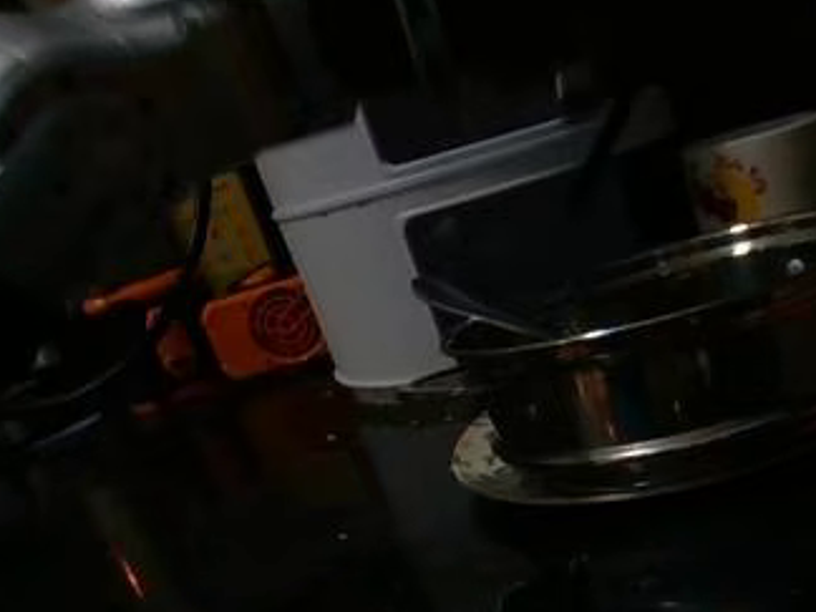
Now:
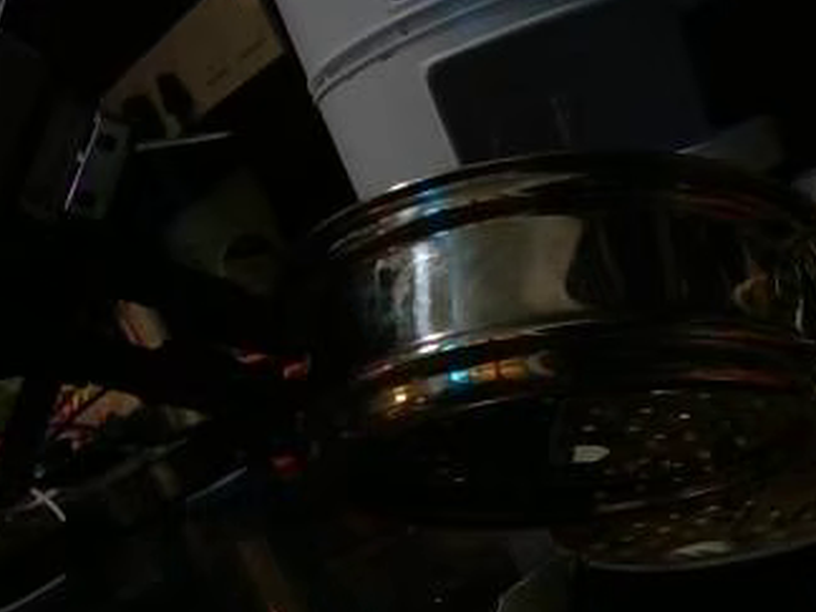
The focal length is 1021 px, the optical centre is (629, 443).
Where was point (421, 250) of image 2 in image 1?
moved
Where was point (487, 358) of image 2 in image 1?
moved
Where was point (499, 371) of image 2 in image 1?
moved
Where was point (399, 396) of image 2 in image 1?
moved
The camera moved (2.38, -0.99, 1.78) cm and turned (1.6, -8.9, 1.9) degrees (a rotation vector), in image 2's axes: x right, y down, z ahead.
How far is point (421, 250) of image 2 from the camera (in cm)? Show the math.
In image 1: it moved, so can't triangulate
Estimated depth: about 24.3 cm
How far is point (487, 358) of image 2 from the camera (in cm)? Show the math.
In image 1: it moved, so can't triangulate
Estimated depth: about 24.1 cm
